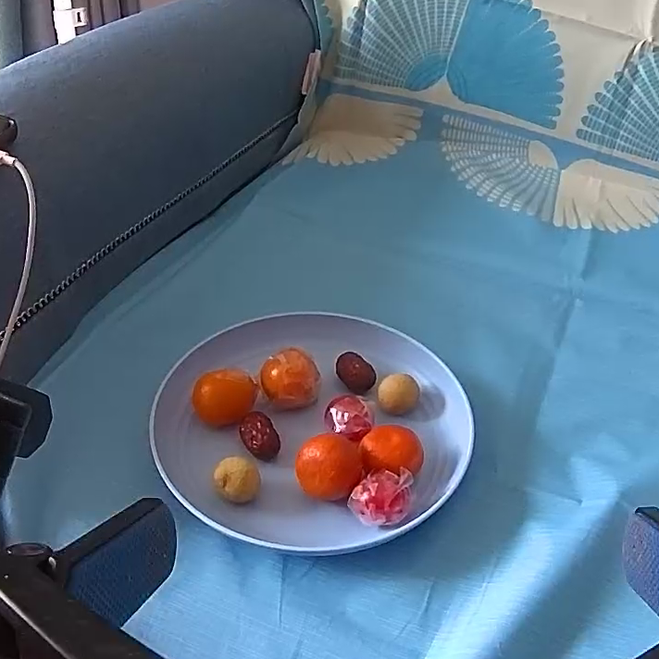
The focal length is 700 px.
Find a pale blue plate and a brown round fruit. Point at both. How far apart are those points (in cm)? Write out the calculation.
Pale blue plate: at (291, 521), depth ≈ 36.3 cm
Brown round fruit: at (357, 375), depth ≈ 44.3 cm
Offset across the image ≈ 8.2 cm
Depth offset = 44.3 - 36.3 = 8.0 cm
Straight-line distance = √(offset across the image² + depth offset²) = √(8.2² + 8.0²) = 11.5 cm
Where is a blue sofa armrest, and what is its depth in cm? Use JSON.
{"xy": [146, 120], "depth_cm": 50.9}
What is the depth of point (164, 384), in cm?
40.4
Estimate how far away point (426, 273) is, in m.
0.559
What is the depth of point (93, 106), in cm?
46.7
